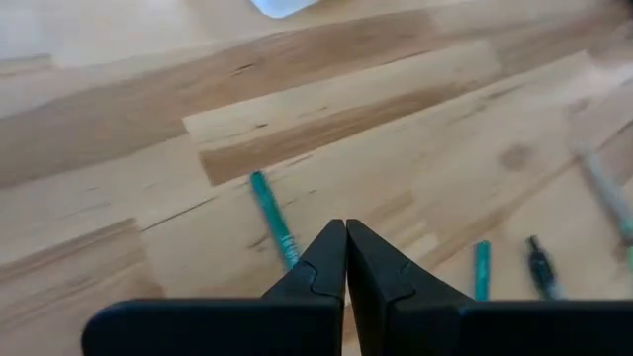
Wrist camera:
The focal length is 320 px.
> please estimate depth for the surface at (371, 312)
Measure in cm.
That's 7.1 cm.
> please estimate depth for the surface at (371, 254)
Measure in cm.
That's 7.7 cm.
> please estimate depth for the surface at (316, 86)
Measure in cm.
That's 21.7 cm.
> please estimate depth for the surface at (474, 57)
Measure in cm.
That's 28.5 cm.
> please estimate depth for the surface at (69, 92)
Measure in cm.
That's 16.4 cm.
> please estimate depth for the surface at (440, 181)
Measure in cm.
That's 22.4 cm.
